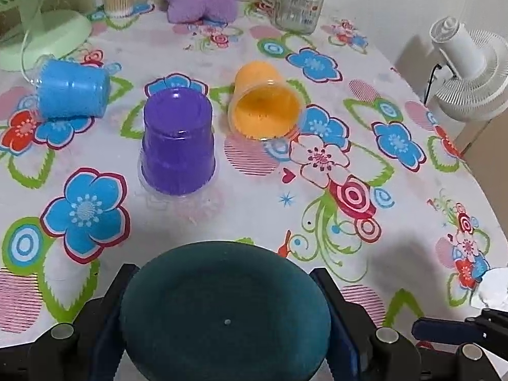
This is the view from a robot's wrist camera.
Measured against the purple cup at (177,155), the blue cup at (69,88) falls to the left in the image.
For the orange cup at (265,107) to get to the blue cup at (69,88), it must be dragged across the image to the left.
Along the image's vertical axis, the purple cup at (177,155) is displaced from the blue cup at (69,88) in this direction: down.
